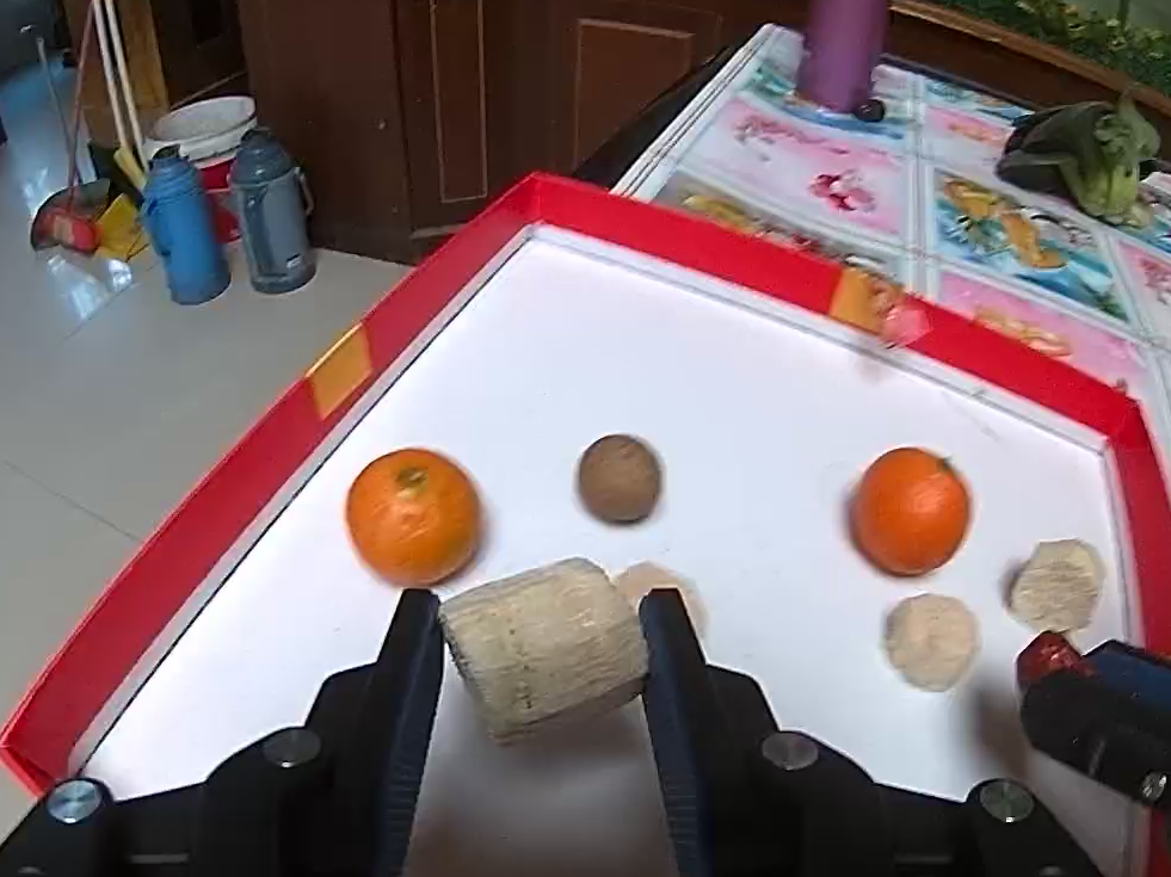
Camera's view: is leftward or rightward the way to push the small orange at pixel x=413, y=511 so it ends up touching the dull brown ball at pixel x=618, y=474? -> rightward
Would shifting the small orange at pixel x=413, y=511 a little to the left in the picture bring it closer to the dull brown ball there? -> no
